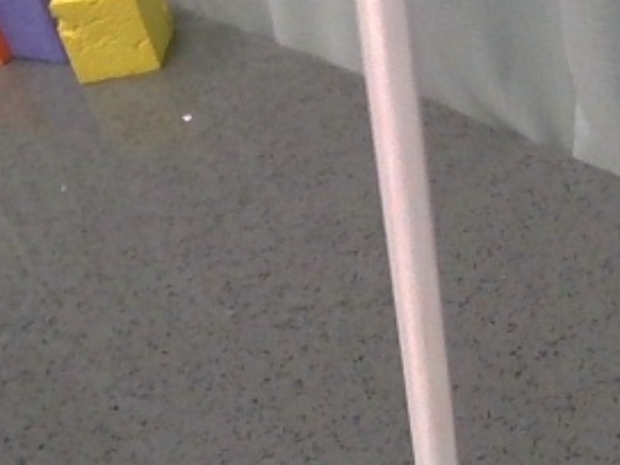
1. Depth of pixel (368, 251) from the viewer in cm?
43.8 centimeters.
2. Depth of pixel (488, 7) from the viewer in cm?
45.9 centimeters.
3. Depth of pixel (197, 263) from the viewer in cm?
46.1 centimeters.
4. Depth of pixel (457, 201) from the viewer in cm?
45.5 centimeters.
